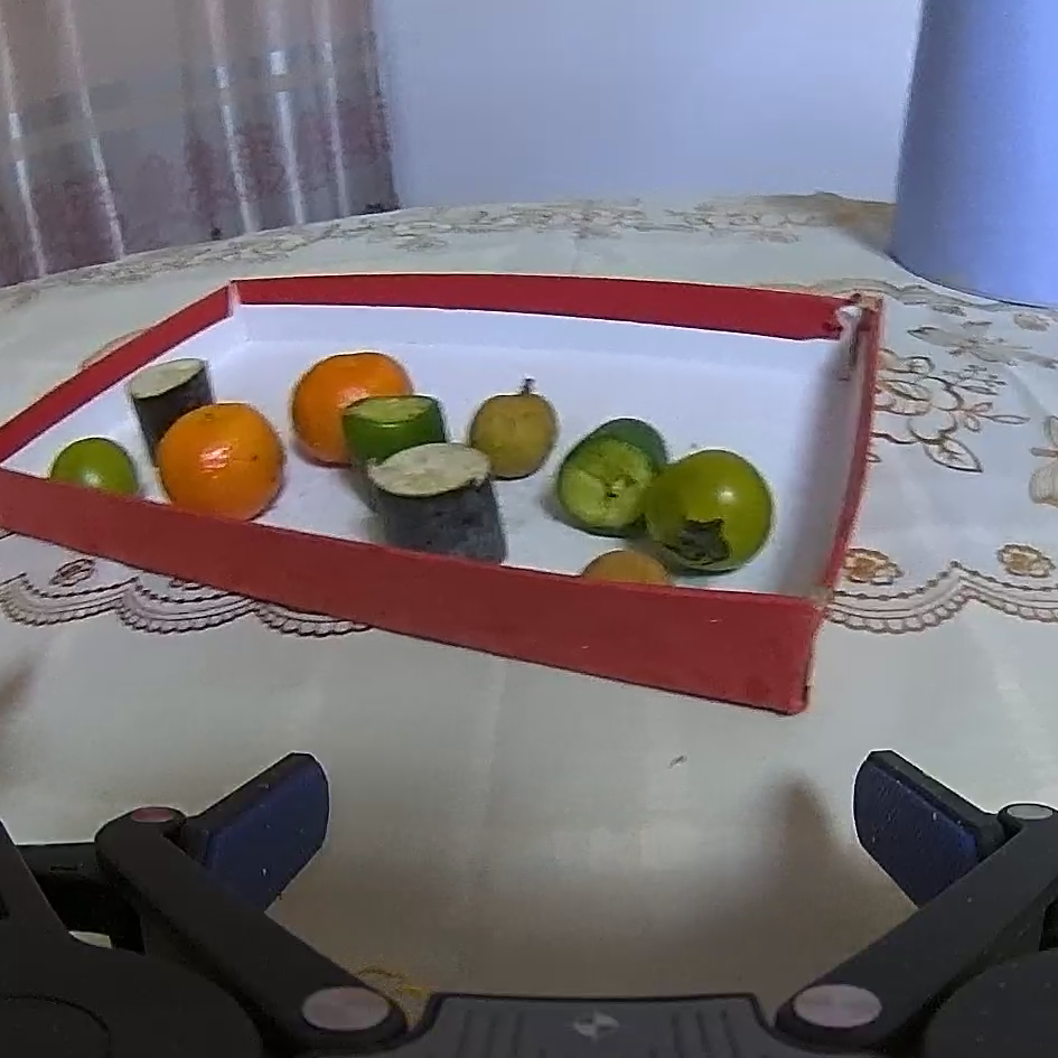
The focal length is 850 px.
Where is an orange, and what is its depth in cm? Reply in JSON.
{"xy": [342, 380], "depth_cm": 27.7}
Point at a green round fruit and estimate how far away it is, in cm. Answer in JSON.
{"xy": [709, 506], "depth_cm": 21.6}
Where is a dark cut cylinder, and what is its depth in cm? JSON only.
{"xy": [167, 390], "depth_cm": 28.1}
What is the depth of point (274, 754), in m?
0.189
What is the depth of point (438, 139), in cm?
119.1
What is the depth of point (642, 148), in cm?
107.5
